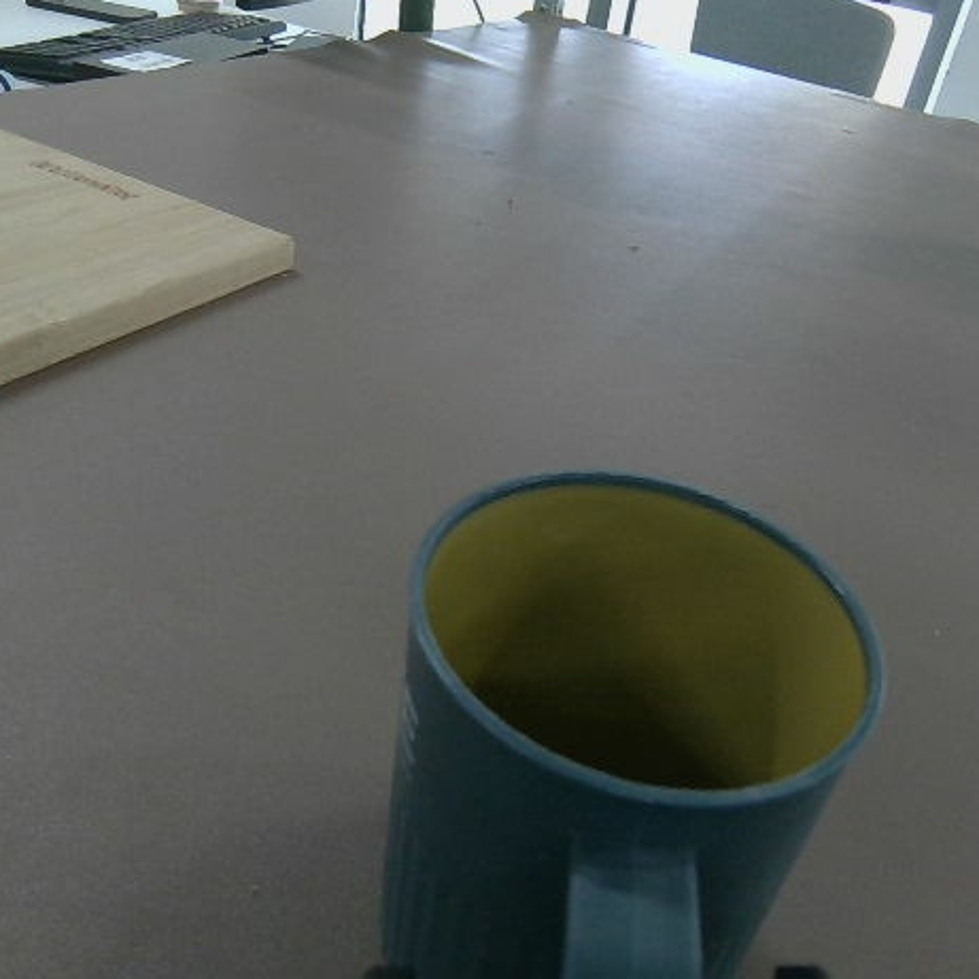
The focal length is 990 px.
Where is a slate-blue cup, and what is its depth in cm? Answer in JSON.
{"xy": [644, 691], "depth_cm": 22.5}
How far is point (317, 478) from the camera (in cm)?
35.2
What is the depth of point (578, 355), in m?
0.47
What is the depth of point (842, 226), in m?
0.73
